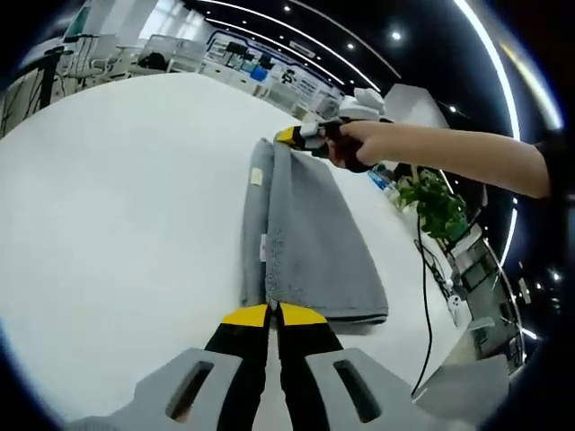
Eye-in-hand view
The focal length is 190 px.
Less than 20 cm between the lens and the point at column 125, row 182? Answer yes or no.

yes

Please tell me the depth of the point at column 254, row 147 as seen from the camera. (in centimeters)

The camera is 34.0 cm from the point at column 254, row 147.

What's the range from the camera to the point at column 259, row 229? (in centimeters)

Its depth is about 18.0 cm.

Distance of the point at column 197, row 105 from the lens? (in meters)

0.357 m, roughly.

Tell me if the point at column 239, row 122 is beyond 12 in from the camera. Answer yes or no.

yes

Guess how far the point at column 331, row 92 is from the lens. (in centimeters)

Maybe 518.1 cm.

